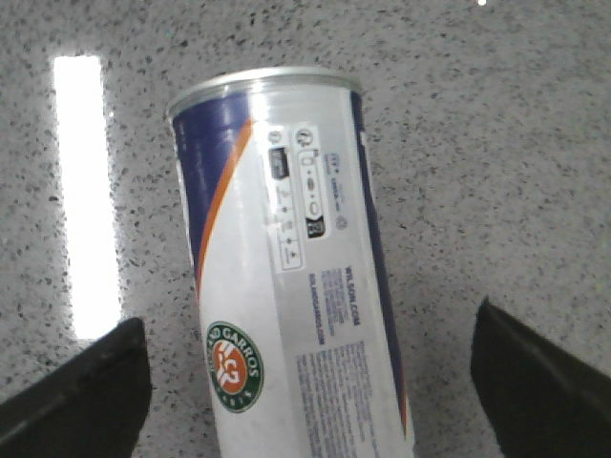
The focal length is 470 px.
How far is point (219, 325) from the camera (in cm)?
15.8
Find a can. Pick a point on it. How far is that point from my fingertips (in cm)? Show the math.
Where the fingertips would meet: at (314, 346), depth ≈ 11.7 cm
Can: at (297, 285), depth ≈ 15.0 cm
Forward = object depth - fingertip depth = 15.0 - 11.7 = 3.3 cm
Right of the fingertips ≈ -0.5 cm
Down from the fingertips ≈ -1.0 cm
Distance = sqrt(forward^2 + right^2 + down^2) = sqrt(3.3^2 + (-0.5)^2 + (-1.0)^2) = 3.5 cm
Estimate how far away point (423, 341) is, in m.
0.234
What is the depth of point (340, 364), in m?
0.152
